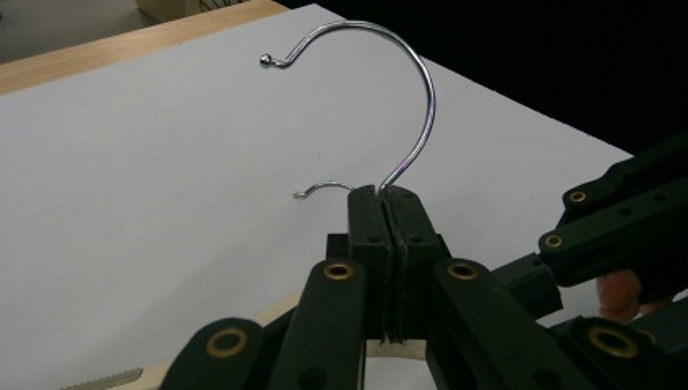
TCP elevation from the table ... 3.9 inches
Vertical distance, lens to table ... 7.4 inches
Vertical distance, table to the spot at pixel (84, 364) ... 0.0 inches
